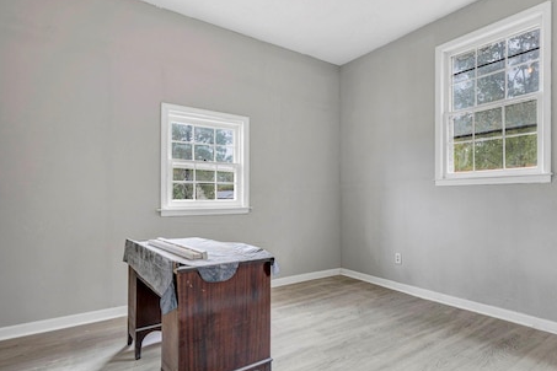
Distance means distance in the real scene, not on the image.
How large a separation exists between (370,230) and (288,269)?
1.16 m

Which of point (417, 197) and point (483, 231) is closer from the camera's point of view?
point (483, 231)

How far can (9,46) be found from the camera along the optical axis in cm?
288

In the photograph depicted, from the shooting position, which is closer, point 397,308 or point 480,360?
point 480,360

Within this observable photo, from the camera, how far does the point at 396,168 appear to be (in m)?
3.85

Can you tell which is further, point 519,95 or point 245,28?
point 245,28

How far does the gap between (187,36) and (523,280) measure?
12.9 ft

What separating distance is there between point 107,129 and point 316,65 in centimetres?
270

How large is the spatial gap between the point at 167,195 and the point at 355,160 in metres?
2.40

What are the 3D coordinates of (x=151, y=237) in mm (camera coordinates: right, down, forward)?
(-1194, 517, 3341)

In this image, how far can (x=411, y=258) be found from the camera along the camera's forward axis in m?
3.62

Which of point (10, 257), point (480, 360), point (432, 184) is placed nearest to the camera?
point (480, 360)

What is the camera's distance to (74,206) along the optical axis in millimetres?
3027

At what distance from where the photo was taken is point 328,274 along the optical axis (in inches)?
176

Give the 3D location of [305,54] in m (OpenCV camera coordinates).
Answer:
(0.38, -1.68, 4.47)

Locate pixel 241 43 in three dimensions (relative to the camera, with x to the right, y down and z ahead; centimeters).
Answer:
(-39, -160, 400)

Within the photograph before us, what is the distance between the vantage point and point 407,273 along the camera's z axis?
365 centimetres

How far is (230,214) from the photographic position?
12.5ft

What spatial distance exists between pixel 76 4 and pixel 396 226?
148 inches

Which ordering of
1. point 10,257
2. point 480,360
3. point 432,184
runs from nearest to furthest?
point 480,360, point 10,257, point 432,184

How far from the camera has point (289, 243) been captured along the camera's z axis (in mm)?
4203

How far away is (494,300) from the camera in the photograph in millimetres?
2811

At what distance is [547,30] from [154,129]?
11.6 feet
